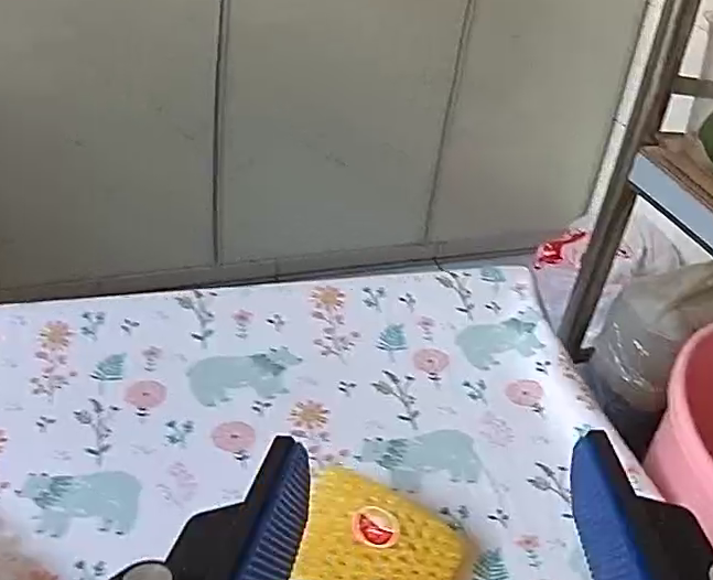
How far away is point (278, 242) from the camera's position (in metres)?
1.19

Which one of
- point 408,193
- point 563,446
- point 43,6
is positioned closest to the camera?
point 563,446

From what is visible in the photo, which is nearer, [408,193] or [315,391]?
[315,391]

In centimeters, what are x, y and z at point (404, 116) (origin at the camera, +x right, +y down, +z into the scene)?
(7.8, -29.1, 111.7)

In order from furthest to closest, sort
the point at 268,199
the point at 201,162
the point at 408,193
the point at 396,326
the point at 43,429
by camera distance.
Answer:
the point at 408,193
the point at 268,199
the point at 201,162
the point at 396,326
the point at 43,429

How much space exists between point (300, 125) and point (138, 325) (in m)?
0.72

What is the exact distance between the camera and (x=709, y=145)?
609 millimetres

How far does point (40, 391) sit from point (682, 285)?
2.183 feet

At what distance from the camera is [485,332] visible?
44.2 centimetres

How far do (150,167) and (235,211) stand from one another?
16.8 cm

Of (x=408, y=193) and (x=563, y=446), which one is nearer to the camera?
(x=563, y=446)

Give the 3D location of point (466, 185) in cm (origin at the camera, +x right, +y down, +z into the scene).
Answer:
(20.4, -19.5, 125.0)

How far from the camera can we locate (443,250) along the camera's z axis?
52.38 inches

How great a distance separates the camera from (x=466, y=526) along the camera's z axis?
32.4cm

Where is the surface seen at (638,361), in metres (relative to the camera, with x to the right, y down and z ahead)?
(0.314, 0.081, 0.712)

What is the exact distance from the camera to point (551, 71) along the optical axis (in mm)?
1152

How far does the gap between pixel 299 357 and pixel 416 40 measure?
0.78 metres

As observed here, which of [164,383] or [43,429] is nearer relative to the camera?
[43,429]

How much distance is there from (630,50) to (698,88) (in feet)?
2.08

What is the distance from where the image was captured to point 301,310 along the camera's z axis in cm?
43.1

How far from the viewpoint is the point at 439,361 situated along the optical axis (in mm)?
420

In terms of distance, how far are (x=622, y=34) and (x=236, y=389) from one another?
108.8 centimetres

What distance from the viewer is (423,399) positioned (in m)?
0.39
